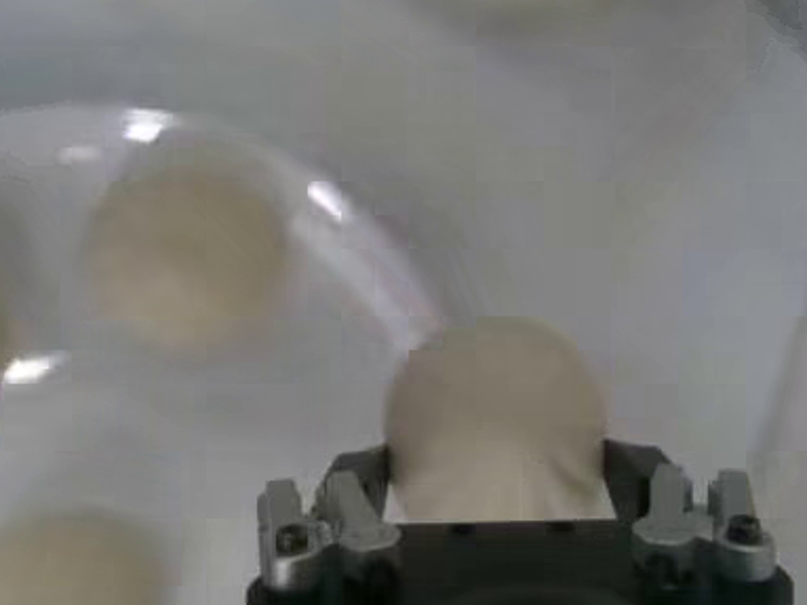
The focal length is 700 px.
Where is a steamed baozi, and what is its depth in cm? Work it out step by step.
Position in the image: (496, 416)
Endpoints: (386, 423), (605, 416)
Size in pixels = √((605 - 386)² + (423 - 416)²) = 219 px
Real size ≈ 7.5 cm
Depth = focal length × real size / size in pixels = 700 × 7.5 / 219 = 24.0 cm
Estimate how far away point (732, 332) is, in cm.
42.7
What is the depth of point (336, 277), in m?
0.339
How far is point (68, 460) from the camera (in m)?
0.315
